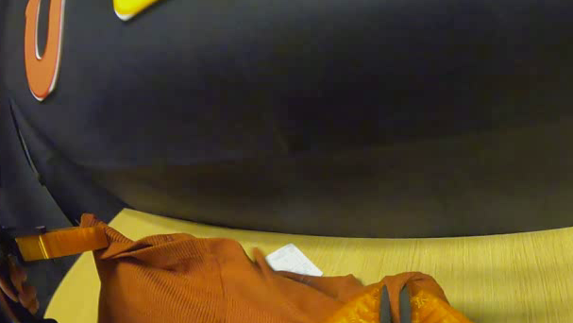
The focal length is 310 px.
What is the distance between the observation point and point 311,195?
305 mm

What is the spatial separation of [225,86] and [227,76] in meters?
0.01

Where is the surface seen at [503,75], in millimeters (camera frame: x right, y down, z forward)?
(135, -65, 151)

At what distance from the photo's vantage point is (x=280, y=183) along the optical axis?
1.000 feet

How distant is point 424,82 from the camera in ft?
0.58

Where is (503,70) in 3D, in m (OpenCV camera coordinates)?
(0.134, -0.068, 0.148)

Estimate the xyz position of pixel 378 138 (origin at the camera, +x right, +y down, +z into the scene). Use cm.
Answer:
(7.0, -2.0, 22.4)

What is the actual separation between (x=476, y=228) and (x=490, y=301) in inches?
3.79

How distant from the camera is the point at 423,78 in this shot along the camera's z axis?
17.7cm

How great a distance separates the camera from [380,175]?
0.824 ft

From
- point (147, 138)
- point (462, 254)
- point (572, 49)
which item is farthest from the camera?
point (147, 138)

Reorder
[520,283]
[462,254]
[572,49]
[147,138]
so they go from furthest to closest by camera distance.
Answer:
[147,138]
[462,254]
[520,283]
[572,49]

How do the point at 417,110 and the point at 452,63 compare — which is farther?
the point at 417,110

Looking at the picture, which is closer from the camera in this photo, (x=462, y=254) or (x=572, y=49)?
(x=572, y=49)

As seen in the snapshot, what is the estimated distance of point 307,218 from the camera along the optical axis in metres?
0.34

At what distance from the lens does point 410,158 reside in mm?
227

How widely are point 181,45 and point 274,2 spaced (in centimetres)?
9.7

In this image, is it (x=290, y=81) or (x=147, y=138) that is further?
(x=147, y=138)

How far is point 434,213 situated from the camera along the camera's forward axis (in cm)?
27.0

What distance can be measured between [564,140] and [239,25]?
10.61 inches

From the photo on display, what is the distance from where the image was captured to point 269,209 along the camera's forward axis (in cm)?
35.3

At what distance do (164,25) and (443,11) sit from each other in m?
0.22

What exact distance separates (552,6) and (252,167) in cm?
29.1
